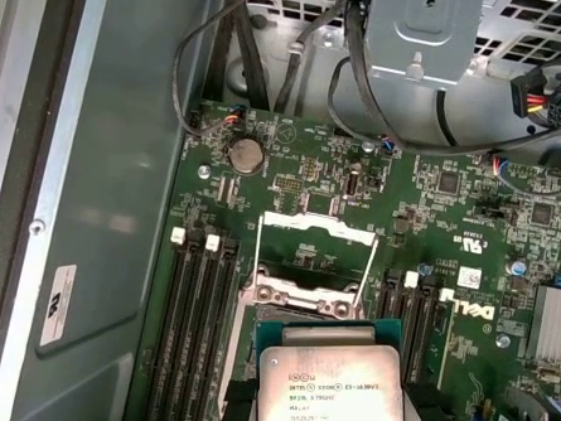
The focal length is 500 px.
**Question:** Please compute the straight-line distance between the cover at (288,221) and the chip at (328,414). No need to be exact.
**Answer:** about 7 inches

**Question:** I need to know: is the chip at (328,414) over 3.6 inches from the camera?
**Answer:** yes

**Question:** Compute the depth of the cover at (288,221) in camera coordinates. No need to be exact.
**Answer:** about 12 inches

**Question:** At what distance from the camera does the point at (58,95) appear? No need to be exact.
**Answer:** about 6 inches

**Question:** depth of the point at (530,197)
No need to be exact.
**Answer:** about 12 inches

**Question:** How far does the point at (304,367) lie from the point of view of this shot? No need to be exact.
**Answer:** about 6 inches

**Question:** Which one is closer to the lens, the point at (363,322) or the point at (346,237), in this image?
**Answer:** the point at (363,322)

